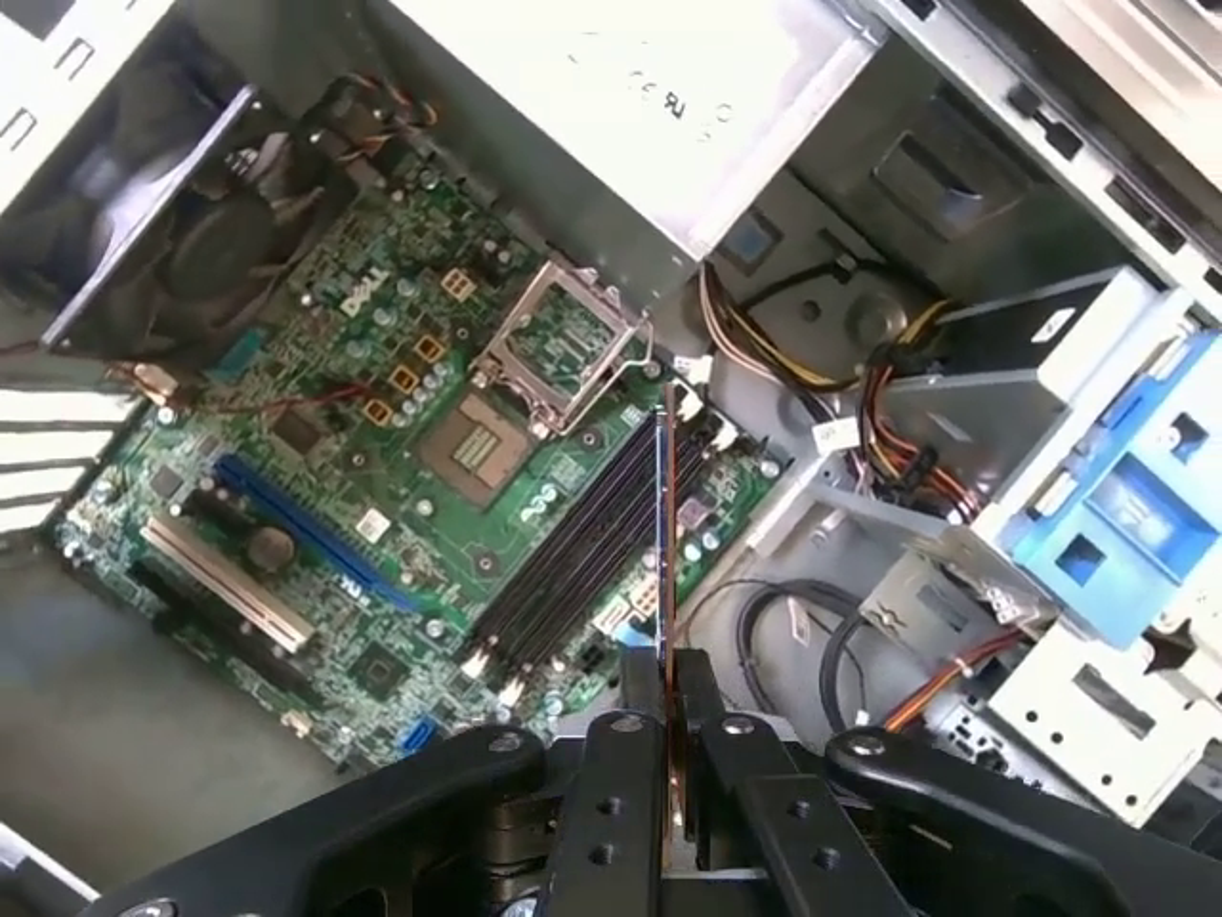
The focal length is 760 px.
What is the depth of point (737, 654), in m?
0.37
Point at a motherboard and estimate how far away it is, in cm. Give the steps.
Pixel: (388, 524)
Endpoints: (261, 704), (585, 276)
Size in pixels = sqrt((585 - 261)**2 + (704 - 276)**2) = 537 px
Real size ~ 24.7 cm
Distance from the camera = focal length * real size / size in pixels = 760 * 24.7 / 537 = 35.0 cm
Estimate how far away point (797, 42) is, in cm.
20.2
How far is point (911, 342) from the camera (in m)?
0.32
